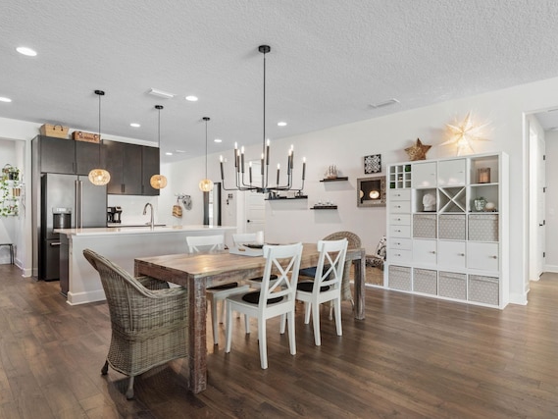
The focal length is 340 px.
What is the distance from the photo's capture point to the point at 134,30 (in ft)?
9.15

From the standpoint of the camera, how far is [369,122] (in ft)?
18.2

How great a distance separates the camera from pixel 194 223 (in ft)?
30.6

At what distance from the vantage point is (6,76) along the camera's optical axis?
12.1ft

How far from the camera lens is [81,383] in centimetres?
225

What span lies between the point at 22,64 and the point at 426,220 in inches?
196

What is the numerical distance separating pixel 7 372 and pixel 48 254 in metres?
3.49

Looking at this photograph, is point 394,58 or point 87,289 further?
point 87,289

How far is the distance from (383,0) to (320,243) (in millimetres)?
1922

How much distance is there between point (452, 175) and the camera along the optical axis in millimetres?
4333

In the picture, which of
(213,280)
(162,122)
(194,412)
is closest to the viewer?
(194,412)

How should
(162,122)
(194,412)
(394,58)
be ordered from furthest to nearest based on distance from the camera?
(162,122) → (394,58) → (194,412)

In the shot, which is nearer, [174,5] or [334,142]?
[174,5]

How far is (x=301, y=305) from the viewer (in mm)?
4139

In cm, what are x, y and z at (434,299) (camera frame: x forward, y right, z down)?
(435, 200, 116)

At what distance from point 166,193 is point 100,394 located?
8.96m

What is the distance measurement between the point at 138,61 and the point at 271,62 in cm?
131

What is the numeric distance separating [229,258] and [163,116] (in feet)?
11.0

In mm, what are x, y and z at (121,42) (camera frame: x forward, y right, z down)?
(2968, -1391, -1468)

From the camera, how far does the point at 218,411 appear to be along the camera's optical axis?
6.40 feet

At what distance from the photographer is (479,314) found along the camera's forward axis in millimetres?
3761

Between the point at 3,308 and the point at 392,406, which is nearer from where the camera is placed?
the point at 392,406

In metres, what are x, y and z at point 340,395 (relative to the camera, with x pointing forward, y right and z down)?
(2.11, 0.38, 1.16)
